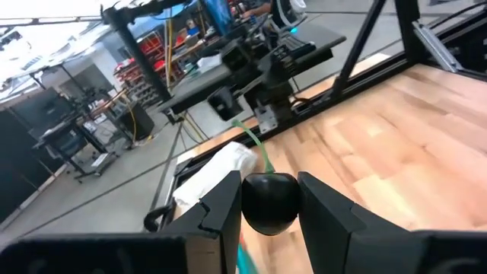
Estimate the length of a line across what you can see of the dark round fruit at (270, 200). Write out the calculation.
Real size ≈ 2.5 cm
Edge pixels: (270, 173), (270, 234)
Apparent size = 234 − 173 = 61 px
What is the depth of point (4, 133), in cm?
346.3
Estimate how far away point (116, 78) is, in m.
4.53
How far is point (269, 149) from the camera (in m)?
0.64
